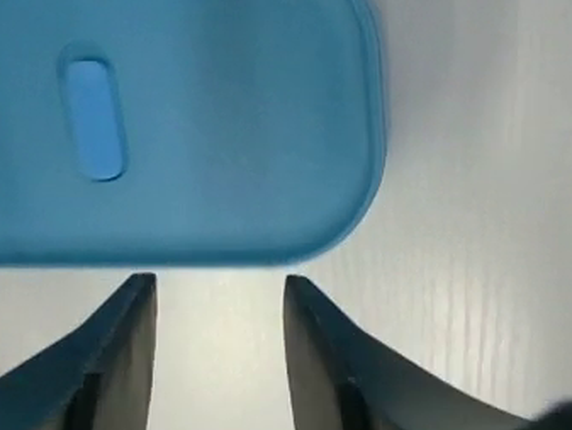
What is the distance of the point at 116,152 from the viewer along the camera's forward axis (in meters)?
0.23

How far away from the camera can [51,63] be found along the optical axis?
22.1cm

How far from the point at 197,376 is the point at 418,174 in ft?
0.44

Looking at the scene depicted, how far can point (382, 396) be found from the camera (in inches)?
3.25

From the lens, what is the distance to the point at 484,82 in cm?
23.8

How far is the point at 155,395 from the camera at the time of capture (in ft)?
1.01

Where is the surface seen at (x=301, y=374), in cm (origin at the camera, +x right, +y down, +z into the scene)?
(0.2, 2.8, 11.9)

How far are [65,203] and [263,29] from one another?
96 millimetres

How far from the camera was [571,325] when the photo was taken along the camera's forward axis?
25.5 centimetres

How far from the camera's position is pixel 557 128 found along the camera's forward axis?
0.24 m

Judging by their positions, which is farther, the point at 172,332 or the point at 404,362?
the point at 172,332

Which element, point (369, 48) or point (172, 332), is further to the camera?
point (172, 332)

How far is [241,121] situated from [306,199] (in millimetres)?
32

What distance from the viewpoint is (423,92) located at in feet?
0.80

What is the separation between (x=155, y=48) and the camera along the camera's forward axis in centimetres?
21.2

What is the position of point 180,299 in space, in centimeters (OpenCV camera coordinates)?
(-4.6, 3.7, 29.0)

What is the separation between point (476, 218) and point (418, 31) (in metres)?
0.07

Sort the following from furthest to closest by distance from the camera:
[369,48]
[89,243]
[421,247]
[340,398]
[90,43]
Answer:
1. [421,247]
2. [89,243]
3. [90,43]
4. [369,48]
5. [340,398]

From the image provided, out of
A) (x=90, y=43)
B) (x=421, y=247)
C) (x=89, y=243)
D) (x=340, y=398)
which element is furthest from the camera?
(x=421, y=247)

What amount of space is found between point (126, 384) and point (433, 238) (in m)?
0.17

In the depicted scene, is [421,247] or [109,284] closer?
[421,247]

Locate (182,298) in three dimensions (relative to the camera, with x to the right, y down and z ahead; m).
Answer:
(-0.046, 0.036, 0.290)

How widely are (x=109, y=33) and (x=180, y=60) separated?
1.04 inches
